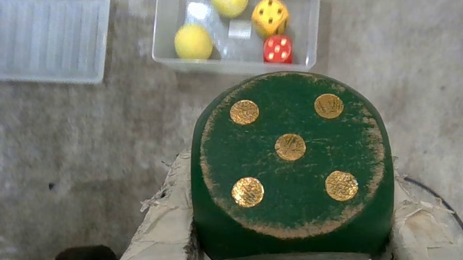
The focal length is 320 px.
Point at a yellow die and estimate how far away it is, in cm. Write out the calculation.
Position in the image: (269, 18)
Endpoints: (252, 21), (287, 12)
Span in the image = √((287 − 252)² + (21 − 12)²) = 36 px
Actual span ≈ 6.0 cm
Distance = focal length × actual span / span in the image = 320 × 6.0 / 36 = 53.3 cm
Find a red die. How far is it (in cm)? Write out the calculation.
Position in the image: (278, 45)
Endpoints: (263, 49), (292, 49)
Span in the image = 292 − 263 = 29 px
Actual span ≈ 4.7 cm
Distance = focal length × actual span / span in the image = 320 × 4.7 / 29 = 51.9 cm
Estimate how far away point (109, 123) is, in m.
0.60
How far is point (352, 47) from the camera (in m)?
0.57
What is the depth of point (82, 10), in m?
0.61
